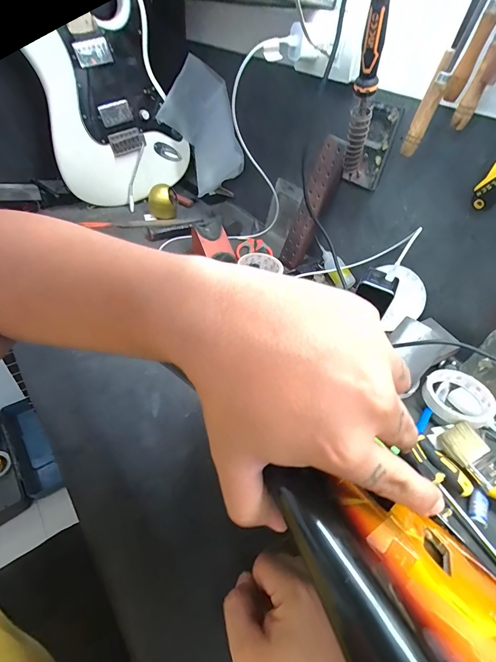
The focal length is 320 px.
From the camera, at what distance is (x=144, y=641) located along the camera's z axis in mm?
276

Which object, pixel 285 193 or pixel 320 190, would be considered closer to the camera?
pixel 320 190

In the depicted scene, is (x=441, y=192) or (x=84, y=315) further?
(x=441, y=192)

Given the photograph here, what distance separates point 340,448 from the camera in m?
0.142

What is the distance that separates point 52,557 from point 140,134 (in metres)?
0.921

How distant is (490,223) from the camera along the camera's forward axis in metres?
0.453

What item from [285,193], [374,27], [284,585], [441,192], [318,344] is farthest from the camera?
[285,193]

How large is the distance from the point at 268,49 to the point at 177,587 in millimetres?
700

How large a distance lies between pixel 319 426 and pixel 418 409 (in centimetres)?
40.9

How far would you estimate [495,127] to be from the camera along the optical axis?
0.407 metres

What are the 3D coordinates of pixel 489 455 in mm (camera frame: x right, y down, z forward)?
(303, 155, 395)

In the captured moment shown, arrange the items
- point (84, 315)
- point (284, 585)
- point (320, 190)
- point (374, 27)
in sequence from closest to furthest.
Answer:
point (84, 315) < point (284, 585) < point (374, 27) < point (320, 190)

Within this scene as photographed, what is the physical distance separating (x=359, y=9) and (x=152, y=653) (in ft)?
2.709

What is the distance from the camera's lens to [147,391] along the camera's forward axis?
0.453 metres

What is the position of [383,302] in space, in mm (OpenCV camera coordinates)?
(204, -43, 478)

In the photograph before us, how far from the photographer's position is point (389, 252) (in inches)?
22.85

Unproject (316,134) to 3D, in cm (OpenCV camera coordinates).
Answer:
(16.5, -47.2, 75.9)

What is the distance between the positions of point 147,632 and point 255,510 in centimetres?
23.0

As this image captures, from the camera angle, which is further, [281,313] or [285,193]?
[285,193]

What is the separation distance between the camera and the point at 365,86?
0.427m

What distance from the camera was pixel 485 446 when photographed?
15.78 inches

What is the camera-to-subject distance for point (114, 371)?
1.530 ft

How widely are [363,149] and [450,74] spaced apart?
0.483ft
